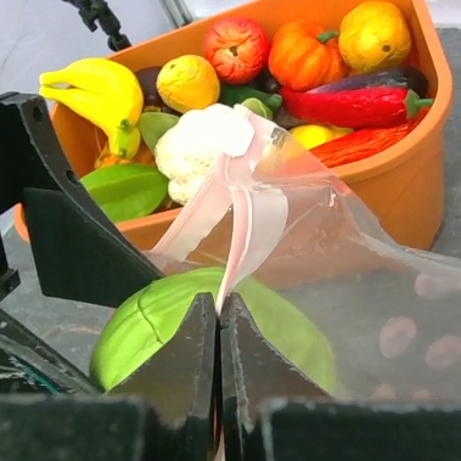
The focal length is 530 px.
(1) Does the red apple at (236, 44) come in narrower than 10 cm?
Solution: yes
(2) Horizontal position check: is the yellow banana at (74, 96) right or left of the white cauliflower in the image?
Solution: left
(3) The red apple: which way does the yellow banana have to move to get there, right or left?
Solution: right
